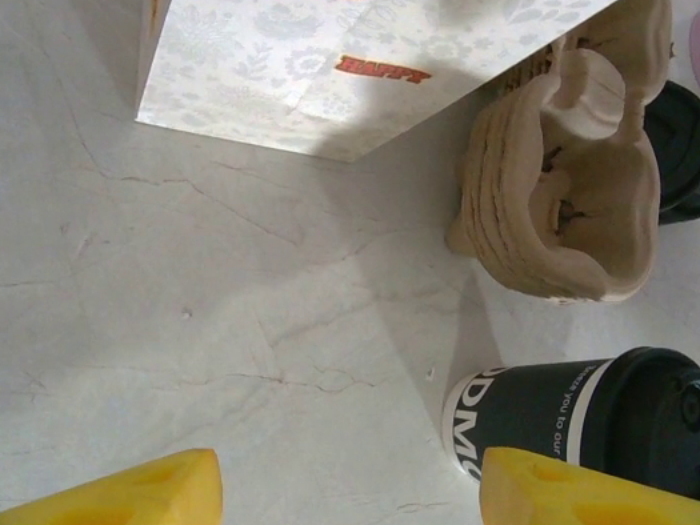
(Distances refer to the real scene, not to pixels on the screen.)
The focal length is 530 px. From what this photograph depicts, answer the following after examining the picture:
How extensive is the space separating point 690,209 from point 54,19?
398mm

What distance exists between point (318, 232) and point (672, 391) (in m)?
0.169

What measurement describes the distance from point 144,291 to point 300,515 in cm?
12.8

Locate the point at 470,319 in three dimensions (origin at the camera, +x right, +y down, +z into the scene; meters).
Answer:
(0.071, 0.034, 0.309)

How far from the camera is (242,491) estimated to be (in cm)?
23.3

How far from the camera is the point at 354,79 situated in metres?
0.197

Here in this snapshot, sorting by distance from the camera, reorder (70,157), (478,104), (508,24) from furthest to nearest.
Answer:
(478,104), (70,157), (508,24)

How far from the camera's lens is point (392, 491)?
0.270 meters

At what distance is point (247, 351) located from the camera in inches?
9.56

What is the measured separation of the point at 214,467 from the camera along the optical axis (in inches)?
3.51

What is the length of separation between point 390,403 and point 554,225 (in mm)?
138

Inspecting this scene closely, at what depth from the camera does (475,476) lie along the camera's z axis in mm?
273

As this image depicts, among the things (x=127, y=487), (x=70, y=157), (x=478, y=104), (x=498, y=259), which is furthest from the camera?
(x=478, y=104)

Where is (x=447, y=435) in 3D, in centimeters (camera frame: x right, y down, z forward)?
(5.4, 9.5, 28.5)

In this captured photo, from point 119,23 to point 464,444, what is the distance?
0.859 ft

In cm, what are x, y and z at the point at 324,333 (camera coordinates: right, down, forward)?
(-1.3, 3.6, 26.3)

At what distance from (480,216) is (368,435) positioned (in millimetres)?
124

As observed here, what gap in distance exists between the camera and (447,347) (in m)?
0.298

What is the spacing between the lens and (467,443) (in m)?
0.268

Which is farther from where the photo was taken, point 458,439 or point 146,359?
point 458,439

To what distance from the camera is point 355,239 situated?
0.279 meters

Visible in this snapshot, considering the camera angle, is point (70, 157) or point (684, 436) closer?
point (684, 436)
